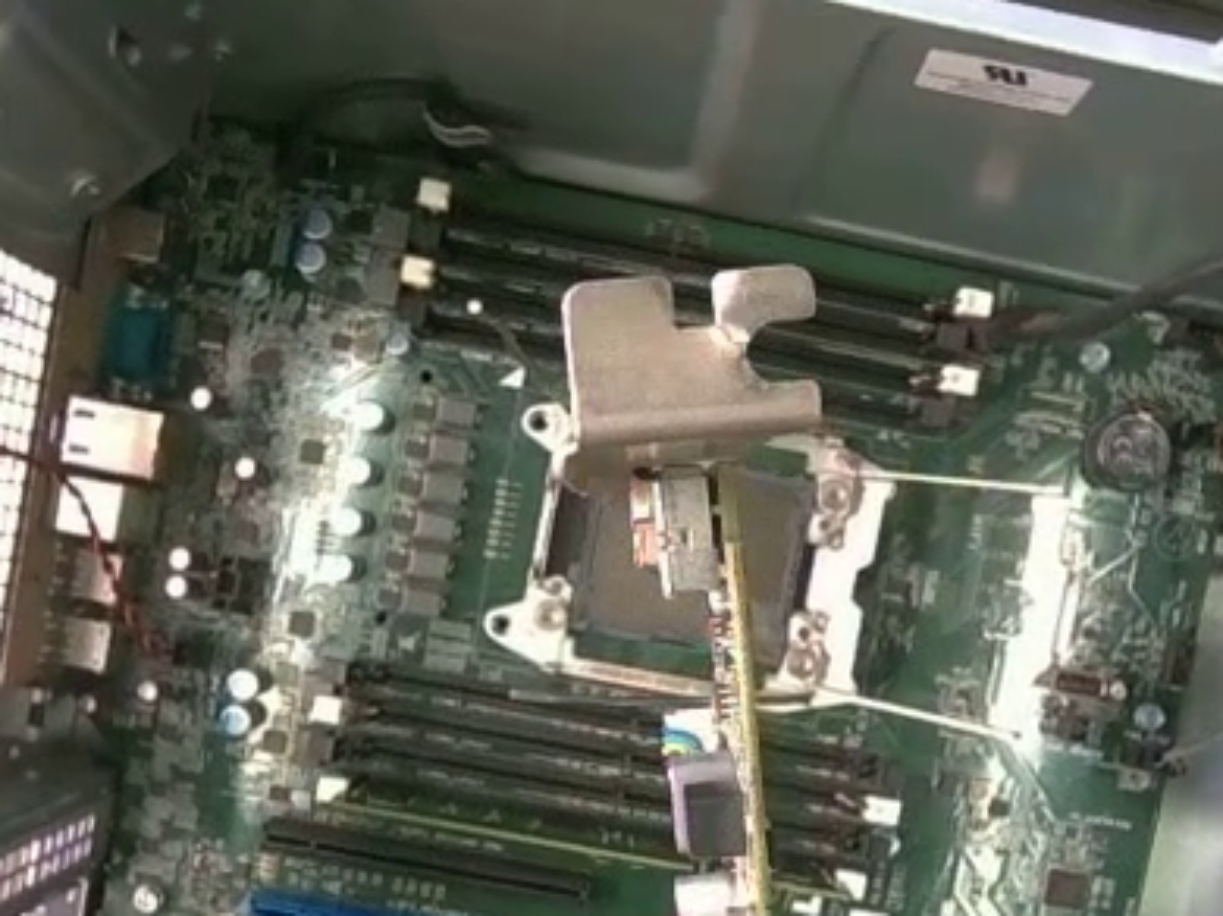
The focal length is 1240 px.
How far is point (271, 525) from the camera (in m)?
0.334
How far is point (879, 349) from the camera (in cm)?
33.4
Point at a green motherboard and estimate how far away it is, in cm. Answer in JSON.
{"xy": [349, 760], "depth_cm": 32.5}
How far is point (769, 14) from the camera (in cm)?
21.6
